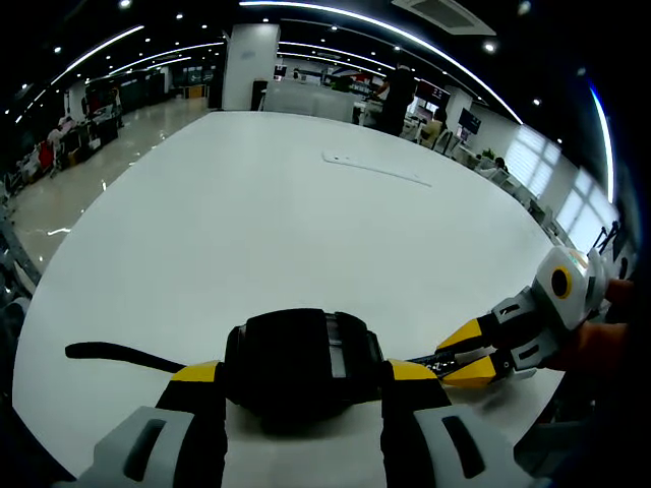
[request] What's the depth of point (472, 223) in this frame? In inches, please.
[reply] 16.3 inches
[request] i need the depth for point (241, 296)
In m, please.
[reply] 0.184 meters
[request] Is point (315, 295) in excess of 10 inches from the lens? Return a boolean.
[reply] false
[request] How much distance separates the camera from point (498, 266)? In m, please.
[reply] 0.316 meters
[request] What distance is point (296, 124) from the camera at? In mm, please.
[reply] 665 millimeters
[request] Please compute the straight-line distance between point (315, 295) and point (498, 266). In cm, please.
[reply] 39.0 centimeters
